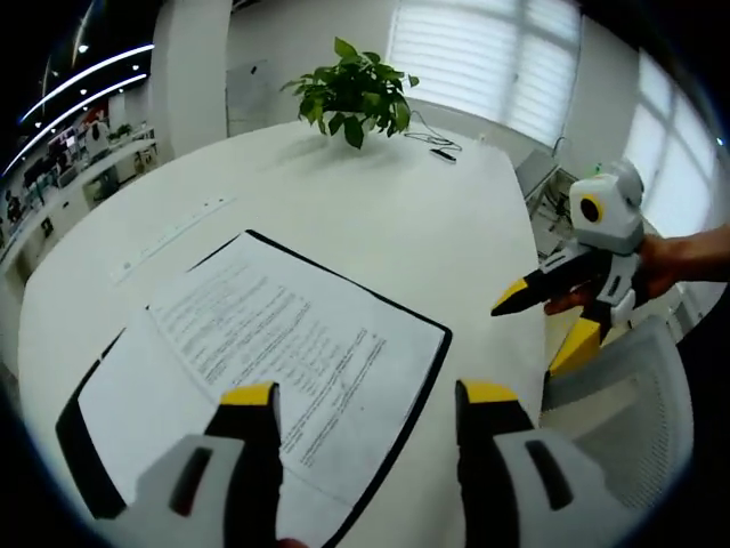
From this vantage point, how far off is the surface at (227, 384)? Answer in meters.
Its depth is about 0.167 m.
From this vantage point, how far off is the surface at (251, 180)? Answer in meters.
Its depth is about 0.470 m.
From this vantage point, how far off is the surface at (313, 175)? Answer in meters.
Its depth is about 0.508 m.
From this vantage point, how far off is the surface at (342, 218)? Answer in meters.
Its depth is about 0.382 m.
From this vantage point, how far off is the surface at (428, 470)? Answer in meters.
Its depth is about 0.142 m.
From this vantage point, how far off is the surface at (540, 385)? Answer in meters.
Its depth is about 0.199 m.
